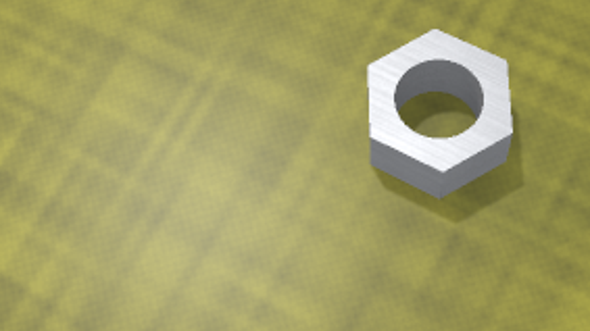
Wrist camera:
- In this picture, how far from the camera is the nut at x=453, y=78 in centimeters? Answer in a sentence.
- The image puts the nut at x=453, y=78 at a depth of 29.6 cm.
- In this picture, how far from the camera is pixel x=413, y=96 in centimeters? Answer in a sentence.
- The image puts pixel x=413, y=96 at a depth of 30.5 cm.
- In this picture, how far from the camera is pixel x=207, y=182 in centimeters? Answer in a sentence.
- The image puts pixel x=207, y=182 at a depth of 29.9 cm.
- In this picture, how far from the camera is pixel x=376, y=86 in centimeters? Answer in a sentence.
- The image puts pixel x=376, y=86 at a depth of 28.7 cm.
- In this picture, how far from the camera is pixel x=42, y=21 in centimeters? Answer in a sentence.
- The image puts pixel x=42, y=21 at a depth of 32.0 cm.
